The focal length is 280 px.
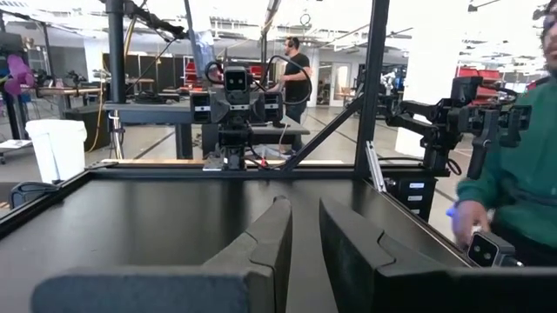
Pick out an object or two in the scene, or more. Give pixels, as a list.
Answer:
- green sleeve [478, 190]

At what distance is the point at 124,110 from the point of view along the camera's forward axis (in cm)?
101.5

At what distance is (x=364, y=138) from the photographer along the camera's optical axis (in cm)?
78.8

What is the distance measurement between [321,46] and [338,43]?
0.25m

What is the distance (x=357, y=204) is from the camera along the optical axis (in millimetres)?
623

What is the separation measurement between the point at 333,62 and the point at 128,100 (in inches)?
140.72

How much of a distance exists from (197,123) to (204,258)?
0.27 m

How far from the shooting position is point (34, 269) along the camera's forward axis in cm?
37.1

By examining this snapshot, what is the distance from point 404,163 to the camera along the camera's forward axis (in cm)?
90.4

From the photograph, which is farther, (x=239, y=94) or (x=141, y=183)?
(x=141, y=183)

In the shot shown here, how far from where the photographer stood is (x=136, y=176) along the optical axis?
2.366 ft

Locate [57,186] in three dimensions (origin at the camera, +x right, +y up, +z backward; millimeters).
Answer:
(-466, -56, -580)

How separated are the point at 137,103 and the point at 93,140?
3.02 meters

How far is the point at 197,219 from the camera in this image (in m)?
0.52

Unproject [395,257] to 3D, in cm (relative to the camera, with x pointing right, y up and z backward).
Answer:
(2.5, -2.2, -6.1)

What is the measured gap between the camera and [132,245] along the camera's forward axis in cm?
43.4

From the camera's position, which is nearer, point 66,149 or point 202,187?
point 202,187

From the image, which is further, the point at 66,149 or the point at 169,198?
the point at 66,149
